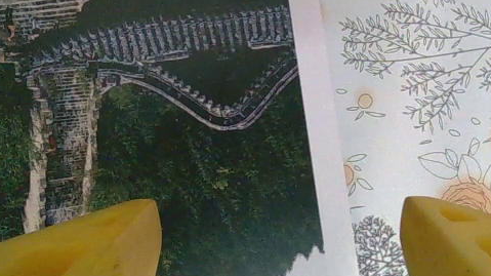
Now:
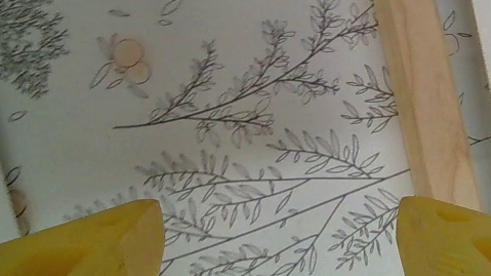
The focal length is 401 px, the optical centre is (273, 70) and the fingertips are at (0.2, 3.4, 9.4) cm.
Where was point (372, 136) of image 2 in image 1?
out of view
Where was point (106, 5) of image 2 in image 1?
out of view
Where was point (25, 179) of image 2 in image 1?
out of view
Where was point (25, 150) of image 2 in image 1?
out of view
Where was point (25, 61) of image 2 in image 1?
out of view
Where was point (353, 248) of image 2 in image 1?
[489, 79]
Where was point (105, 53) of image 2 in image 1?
out of view
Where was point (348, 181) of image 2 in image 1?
[490, 40]
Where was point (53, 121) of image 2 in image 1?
out of view
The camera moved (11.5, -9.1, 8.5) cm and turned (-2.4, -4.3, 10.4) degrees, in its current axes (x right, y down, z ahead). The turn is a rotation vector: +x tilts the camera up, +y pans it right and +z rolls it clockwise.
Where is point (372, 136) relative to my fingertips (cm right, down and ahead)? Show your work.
Same point in image 1: out of view, so can't triangulate
Depth ≈ 14.2 cm
Right of the camera = (x − centre x) × depth ÷ focal length = (372 − 273) × 14.2 ÷ 401 = 3.5 cm
Down from the camera = (y − centre y) × depth ÷ focal length = (136 − 70) × 14.2 ÷ 401 = 2.3 cm
Offset = (right, down, depth) − fingertips = (3.5, 2.3, 14.2) − (0.2, 3.4, 9.4) = (3.3, -1.1, 4.8) cm
Between the fingers? no
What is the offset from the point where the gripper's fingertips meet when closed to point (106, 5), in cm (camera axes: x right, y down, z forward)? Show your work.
Same point in image 1: out of view, so can't triangulate
Depth ≈ 13.7 cm
Right of the camera = (x − centre x) × depth ÷ focal length = (106 − 273) × 13.7 ÷ 401 = -5.7 cm
Down from the camera = (y − centre y) × depth ÷ focal length = (5 − 70) × 13.7 ÷ 401 = -2.2 cm
Offset = (right, down, depth) − fingertips = (-5.7, -2.2, 13.7) − (0.2, 3.4, 9.4) = (-5.9, -5.6, 4.3) cm
Between the fingers? no
